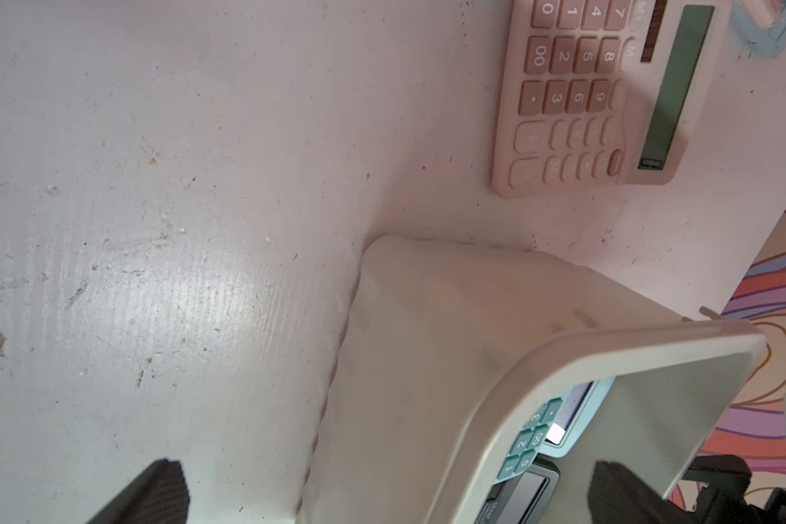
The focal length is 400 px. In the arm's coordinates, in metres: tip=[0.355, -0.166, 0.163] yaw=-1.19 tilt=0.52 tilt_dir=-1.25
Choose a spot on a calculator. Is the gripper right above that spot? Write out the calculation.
Calculator: at (614, 43)
Where the gripper would land: (270, 241)
Gap right in the image ~ 0.208 m
Gap up in the image ~ 0.083 m
Image right, in the arm's axes = (cos(yaw), sin(yaw)) = (cos(-1.19), sin(-1.19)) = (0.372, -0.928)
Image up, in the arm's axes = (-sin(yaw), cos(yaw)) = (0.928, 0.372)
Move = gap right * image right + gap up * image up = 0.208 * (0.372, -0.928) + 0.083 * (0.928, 0.372) = (0.154, -0.162) m
Target = tip + move = (0.355, -0.166) + (0.154, -0.162) = (0.509, -0.328) m
Length of the move = sqrt(0.154**2 + (-0.162)**2) = 0.224 m
Lined up (within 0.02 m)? 0.224 >= 0.02, so no
